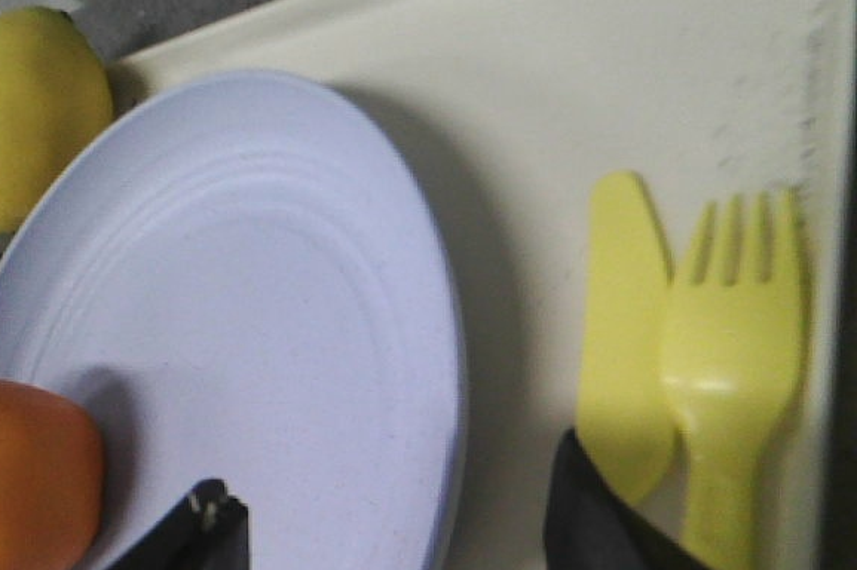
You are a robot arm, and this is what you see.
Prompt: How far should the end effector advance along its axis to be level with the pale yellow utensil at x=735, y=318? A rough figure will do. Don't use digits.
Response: Four centimetres

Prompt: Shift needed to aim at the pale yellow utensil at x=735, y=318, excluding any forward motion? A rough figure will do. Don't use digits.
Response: Right seven centimetres, then up two centimetres

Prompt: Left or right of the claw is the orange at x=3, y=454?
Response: Left

